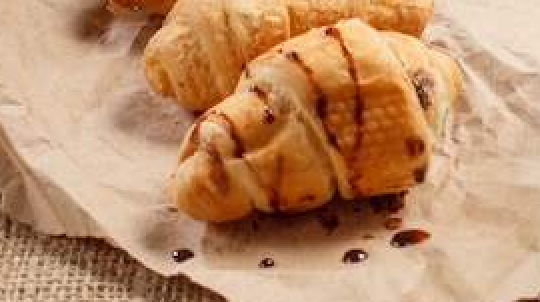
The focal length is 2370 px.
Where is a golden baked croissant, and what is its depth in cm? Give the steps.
Pixel: (319, 125)
Edge pixels: (169, 193), (457, 67)
Size in the image = √((457 − 169)² + (193 − 67)²) = 314 px
Real size ≈ 7.6 cm
Depth = focal length × real size / size in the image = 2370 × 7.6 / 314 = 57.4 cm
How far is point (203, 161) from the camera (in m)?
0.57
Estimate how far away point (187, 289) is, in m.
0.57
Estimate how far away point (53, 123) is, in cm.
61.5
